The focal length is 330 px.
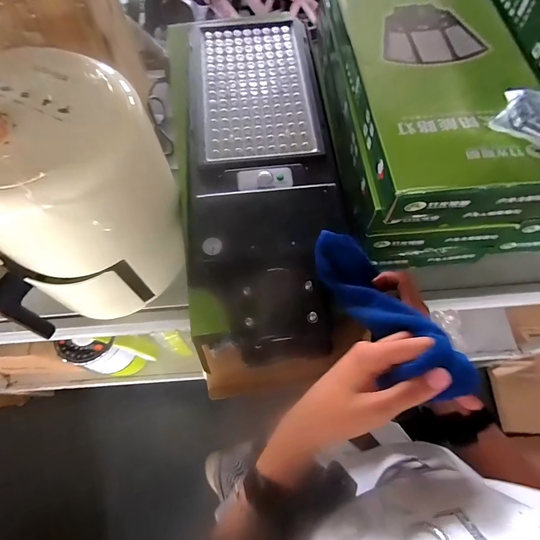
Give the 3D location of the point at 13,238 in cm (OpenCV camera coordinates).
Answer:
(-28.4, -3.4, 35.6)

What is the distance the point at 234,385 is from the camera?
1.498 ft

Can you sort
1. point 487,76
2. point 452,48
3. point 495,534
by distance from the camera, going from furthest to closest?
point 452,48, point 487,76, point 495,534

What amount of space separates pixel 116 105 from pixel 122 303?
279 mm

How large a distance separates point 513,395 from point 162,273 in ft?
5.859

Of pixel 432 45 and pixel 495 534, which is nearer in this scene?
pixel 495 534

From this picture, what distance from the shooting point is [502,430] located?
1.526 meters

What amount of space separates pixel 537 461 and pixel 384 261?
1.658 meters

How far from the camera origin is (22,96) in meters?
0.343

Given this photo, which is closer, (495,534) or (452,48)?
(495,534)

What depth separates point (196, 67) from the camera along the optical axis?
1.920 ft

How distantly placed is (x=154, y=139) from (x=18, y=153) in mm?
144

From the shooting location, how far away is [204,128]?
0.522 metres

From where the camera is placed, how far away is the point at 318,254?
15.86 inches

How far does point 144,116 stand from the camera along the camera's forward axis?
0.386m

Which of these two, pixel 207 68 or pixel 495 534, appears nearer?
pixel 495 534

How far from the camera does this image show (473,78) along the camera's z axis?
43.2 cm

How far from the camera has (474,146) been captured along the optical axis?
1.239 feet

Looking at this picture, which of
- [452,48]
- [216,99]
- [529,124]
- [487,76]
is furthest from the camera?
[216,99]

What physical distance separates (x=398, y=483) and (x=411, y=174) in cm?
33.3

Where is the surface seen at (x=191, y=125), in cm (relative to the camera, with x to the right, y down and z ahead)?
(-12.8, -22.9, 54.4)

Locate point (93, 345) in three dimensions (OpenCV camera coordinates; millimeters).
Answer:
(-505, 219, 906)

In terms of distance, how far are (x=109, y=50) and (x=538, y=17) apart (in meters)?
0.606
